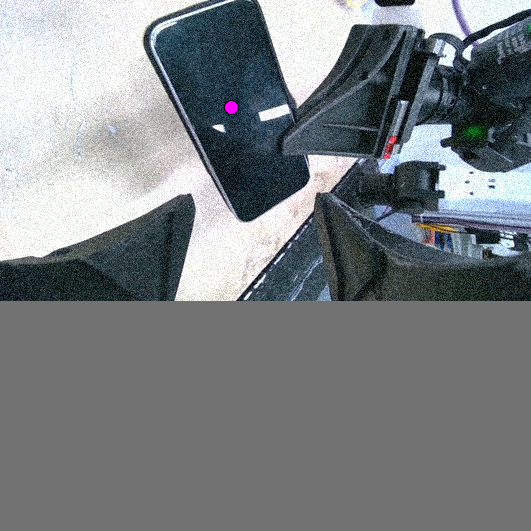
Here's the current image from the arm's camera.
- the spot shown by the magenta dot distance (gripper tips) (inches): 2.5
